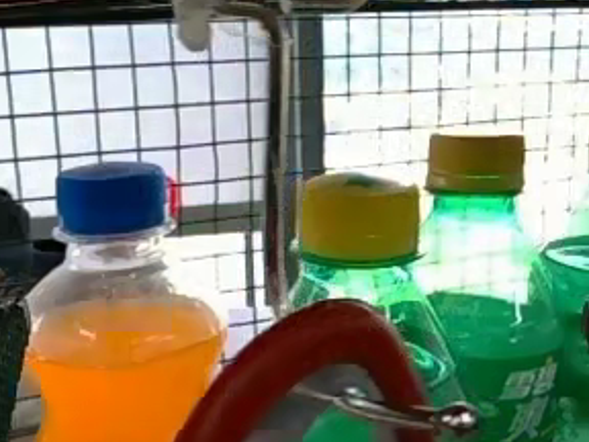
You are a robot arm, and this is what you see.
Hey, which is nearer the camera, pixel 358,264 or pixel 1,371?
Answer:
pixel 1,371
Hey, which is nearer the camera, pixel 117,224 or pixel 477,344?
Answer:
pixel 117,224
Hey, which is nearer the camera, pixel 7,316 or pixel 313,213?
Answer:
pixel 7,316
How much distance lies between pixel 485,316 and pixel 358,264, point to point?
Answer:
6.5cm
Give me the depth of pixel 485,316.
Answer:
24.9cm
need distance pixel 7,316 to pixel 477,344
Answer:
17.7cm
